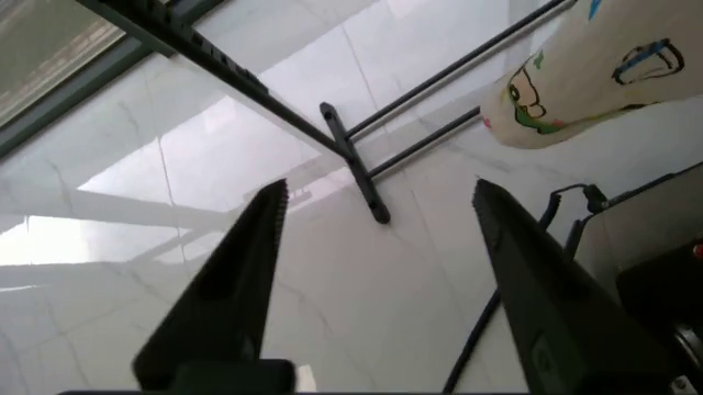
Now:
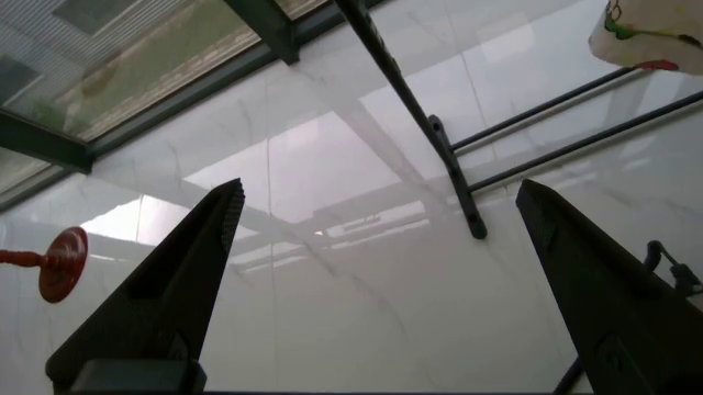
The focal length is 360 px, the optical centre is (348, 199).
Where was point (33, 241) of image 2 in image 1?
out of view
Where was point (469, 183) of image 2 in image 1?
[368, 169]
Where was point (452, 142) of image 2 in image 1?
[346, 128]
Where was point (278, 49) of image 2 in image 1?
[150, 42]
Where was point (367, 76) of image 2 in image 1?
[253, 63]
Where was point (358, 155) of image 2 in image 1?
[256, 151]
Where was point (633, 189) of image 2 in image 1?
[510, 158]
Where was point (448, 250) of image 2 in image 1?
[355, 238]
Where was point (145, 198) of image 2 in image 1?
[32, 219]
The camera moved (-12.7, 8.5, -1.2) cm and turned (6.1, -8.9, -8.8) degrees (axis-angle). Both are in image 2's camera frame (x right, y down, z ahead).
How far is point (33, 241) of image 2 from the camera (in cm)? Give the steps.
Match in image 1: out of view, so can't triangulate
Depth ~ 187.6 cm
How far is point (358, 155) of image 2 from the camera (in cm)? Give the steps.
Match in image 1: (256, 151)
Lens distortion: small
Without the rotation = (256, 151) rotated by (-6.1, 8.9, 8.8) degrees = (319, 181)
Disparity in x = 319 - 358 = -39 px
Pixels from centre = 319 - 348 = -29 px
Depth = (focal length * move right - pixels from centre * move ahead) / disparity = (360 * (-12.7) - (-29) * (-1.2)) / (-39) = (-4572 - 34.8) / (-39) = -4606.8 / (-39) = 118.1 cm
